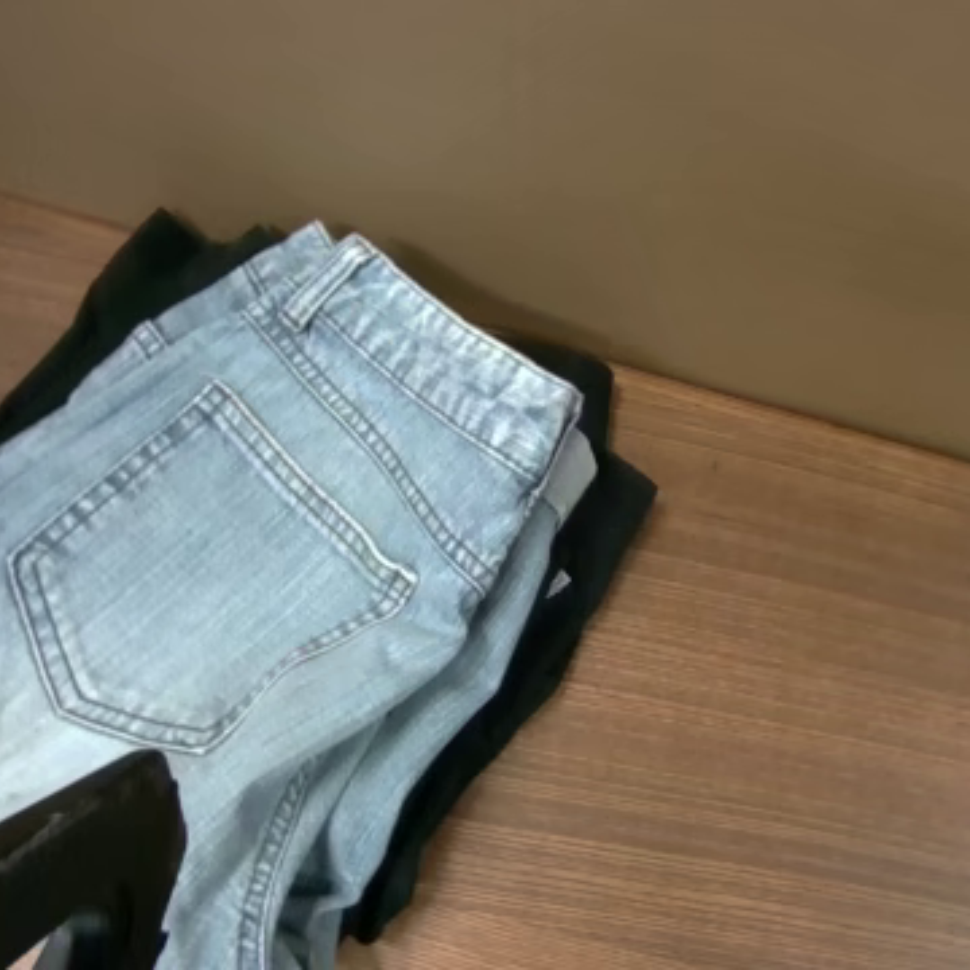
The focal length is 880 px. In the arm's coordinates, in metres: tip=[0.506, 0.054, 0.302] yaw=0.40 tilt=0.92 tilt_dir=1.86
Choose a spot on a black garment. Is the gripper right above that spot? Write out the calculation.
Black garment: pixel (567, 564)
Going straight down, the gripper lands at: (498, 881)
Offset right in the picture ≈ 0.022 m
Offset up in the picture ≈ 0.137 m
Picture right, in the arm's axes = (cos(yaw), sin(yaw)) = (cos(0.40), sin(0.40)) = (0.921, 0.389)
Picture up, in the arm's axes = (-sin(yaw), cos(yaw)) = (-0.389, 0.921)
Move = offset right × picture right + offset up × picture up = 0.022 × (0.921, 0.389) + 0.137 × (-0.389, 0.921) = (-0.033, 0.135) m
New position = tip + move = (0.506, 0.054) + (-0.033, 0.135) = (0.473, 0.189) m
Length of the move = √((-0.033)² + 0.135²) = 0.139 m
Lined up (within 0.02 m)? 0.139 ≥ 0.02, so no
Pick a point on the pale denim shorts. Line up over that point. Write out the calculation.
Pale denim shorts: pixel (260, 540)
Going straight down, the gripper lands at: (498, 881)
Offset right in the picture ≈ -0.111 m
Offset up in the picture ≈ 0.130 m
Picture right, in the arm's axes = (cos(yaw), sin(yaw)) = (cos(0.40), sin(0.40)) = (0.921, 0.389)
Picture up, in the arm's axes = (-sin(yaw), cos(yaw)) = (-0.389, 0.921)
Move = offset right × picture right + offset up × picture up = -0.111 × (0.921, 0.389) + 0.130 × (-0.389, 0.921) = (-0.153, 0.077) m
New position = tip + move = (0.506, 0.054) + (-0.153, 0.077) = (0.353, 0.131) m
Length of the move = √((-0.153)² + 0.077²) = 0.171 m
Lined up before moving (within 0.02 m)? 0.171 ≥ 0.02, so no
